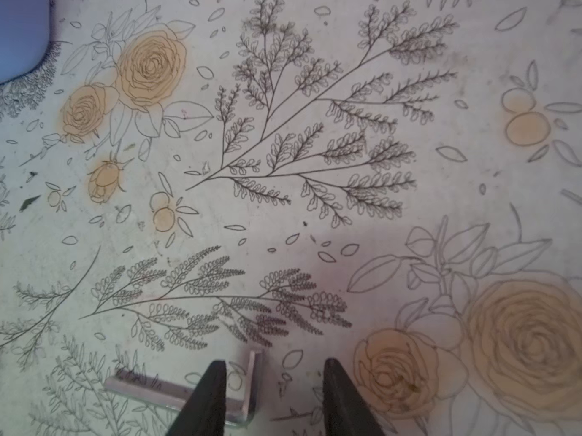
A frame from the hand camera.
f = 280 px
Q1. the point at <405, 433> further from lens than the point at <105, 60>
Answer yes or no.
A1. no

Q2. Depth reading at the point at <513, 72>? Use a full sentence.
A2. The camera is separated from the point at <513, 72> by 10.4 cm.

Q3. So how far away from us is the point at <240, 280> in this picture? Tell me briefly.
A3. The depth of the point at <240, 280> is 11.1 cm.

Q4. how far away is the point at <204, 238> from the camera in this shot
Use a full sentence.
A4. The image puts the point at <204, 238> at a depth of 11.6 cm.

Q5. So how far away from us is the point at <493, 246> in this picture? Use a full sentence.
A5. In this image, the depth of the point at <493, 246> is roughly 9.7 cm.

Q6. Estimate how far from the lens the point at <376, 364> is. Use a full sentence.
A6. The z-distance from the camera to the point at <376, 364> is 9.8 cm.

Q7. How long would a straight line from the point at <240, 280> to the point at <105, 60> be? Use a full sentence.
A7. The point at <240, 280> and the point at <105, 60> are 12.9 cm apart.

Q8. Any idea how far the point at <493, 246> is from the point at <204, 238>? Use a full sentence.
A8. The vector from the point at <493, 246> to the point at <204, 238> has a length of 10.4 cm.

